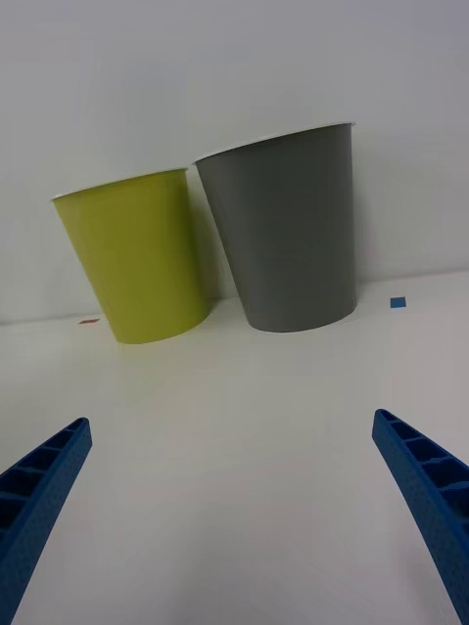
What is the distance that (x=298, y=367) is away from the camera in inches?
15.87

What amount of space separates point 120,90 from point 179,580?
25.52 inches

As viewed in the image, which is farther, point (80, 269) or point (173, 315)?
point (80, 269)

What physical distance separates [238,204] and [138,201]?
5.61 inches

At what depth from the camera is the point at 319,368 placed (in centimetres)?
39.1

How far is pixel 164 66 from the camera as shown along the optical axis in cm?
56.6

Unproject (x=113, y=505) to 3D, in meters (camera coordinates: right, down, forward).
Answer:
(-0.087, 0.139, 0.273)

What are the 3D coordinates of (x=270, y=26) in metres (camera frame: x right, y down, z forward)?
(0.049, -0.383, 0.510)

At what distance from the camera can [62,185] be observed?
2.290 feet

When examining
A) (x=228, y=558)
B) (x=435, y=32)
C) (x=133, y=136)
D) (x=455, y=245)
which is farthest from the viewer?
(x=133, y=136)

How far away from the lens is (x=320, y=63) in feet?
1.677

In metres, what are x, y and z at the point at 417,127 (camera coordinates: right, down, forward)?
(0.246, -0.249, 0.512)

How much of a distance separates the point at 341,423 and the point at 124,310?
0.365m

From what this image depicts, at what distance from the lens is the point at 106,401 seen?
16.76 inches

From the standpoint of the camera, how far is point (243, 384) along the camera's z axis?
39.5 centimetres

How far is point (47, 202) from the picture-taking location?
2.374ft

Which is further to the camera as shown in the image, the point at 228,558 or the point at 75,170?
the point at 75,170

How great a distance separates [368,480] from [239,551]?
92mm

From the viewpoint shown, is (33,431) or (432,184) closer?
(33,431)

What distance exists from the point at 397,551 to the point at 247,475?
0.107 meters

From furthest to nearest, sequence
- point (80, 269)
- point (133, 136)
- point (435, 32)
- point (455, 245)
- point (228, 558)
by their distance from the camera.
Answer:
point (80, 269) > point (133, 136) > point (455, 245) > point (435, 32) > point (228, 558)

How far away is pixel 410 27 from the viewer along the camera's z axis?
0.472 m

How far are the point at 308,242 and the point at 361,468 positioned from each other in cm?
26.5
